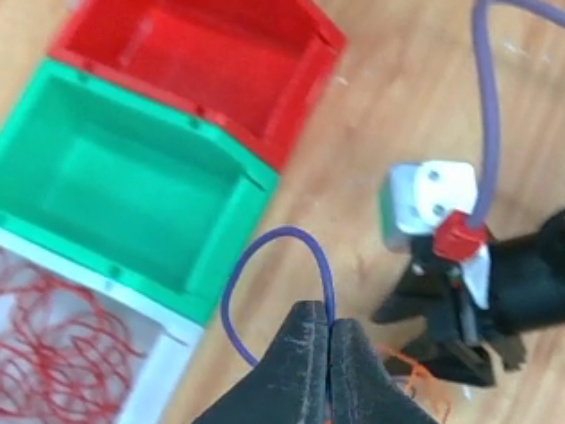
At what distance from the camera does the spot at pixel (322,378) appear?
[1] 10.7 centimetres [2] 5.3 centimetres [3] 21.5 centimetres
1
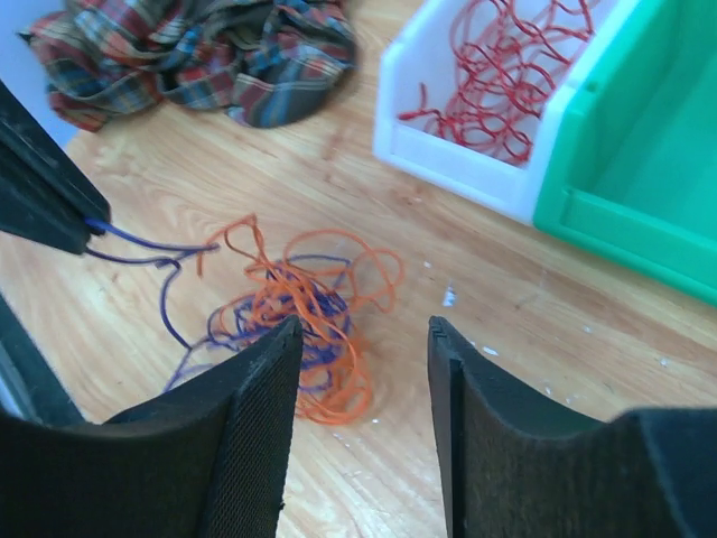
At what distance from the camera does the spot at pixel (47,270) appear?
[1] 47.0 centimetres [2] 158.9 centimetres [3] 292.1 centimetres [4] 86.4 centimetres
1
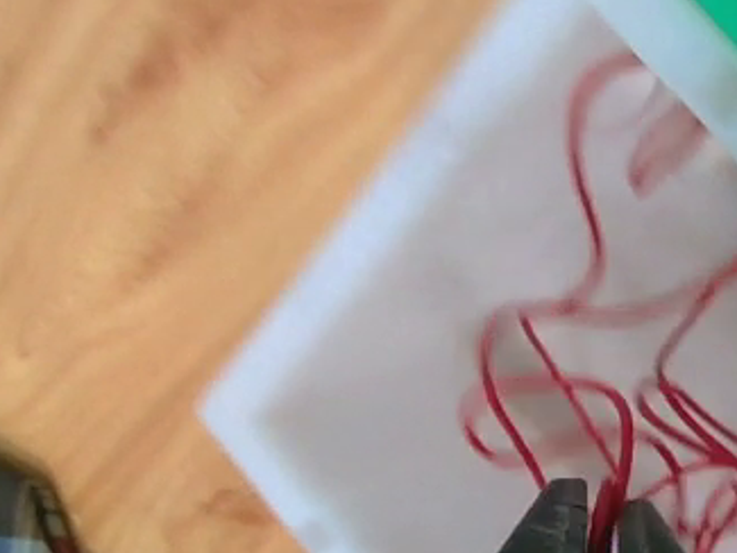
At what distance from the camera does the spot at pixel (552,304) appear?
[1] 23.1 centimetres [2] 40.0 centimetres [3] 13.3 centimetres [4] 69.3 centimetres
1
